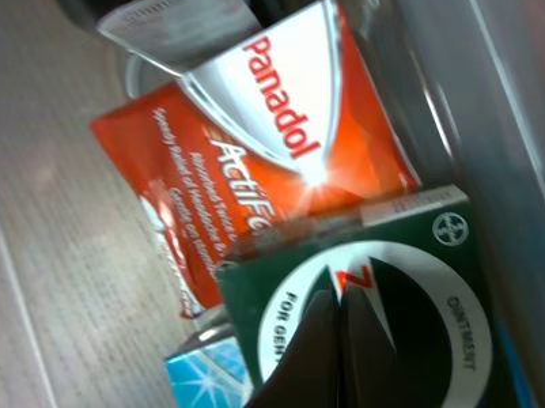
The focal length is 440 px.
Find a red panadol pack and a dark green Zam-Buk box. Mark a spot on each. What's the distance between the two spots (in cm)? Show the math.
Red panadol pack: pixel (253, 147), depth ≈ 12.2 cm
Dark green Zam-Buk box: pixel (394, 249), depth ≈ 9.9 cm
Difference in the image plane ≈ 4.3 cm
Depth difference = 12.2 - 9.9 = 2.3 cm
Distance = sqrt(difference in the image plane^2 + depth difference^2) = sqrt(4.3^2 + 2.3^2) = 4.9 cm
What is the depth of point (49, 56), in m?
0.170
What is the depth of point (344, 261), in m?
0.097
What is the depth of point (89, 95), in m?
0.169
